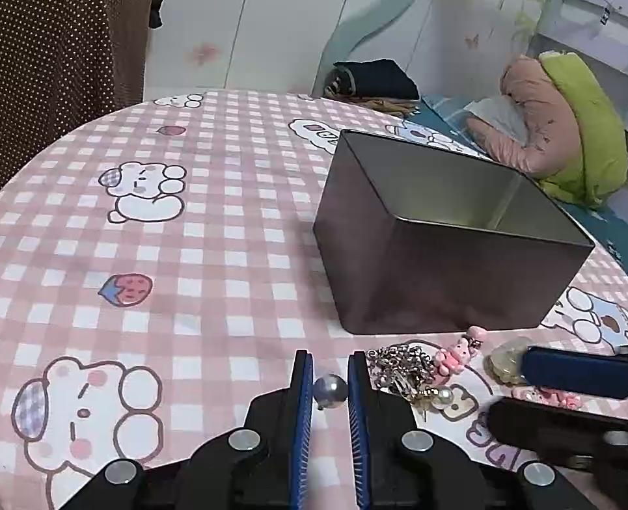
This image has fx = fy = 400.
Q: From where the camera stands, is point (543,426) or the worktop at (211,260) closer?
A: Point (543,426)
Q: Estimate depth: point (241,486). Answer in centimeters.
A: About 7 cm
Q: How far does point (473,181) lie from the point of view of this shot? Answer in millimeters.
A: About 260 mm
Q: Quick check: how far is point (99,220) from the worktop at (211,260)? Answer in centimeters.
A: About 8 cm
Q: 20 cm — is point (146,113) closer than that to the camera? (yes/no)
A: No
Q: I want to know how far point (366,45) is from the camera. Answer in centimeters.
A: About 151 cm
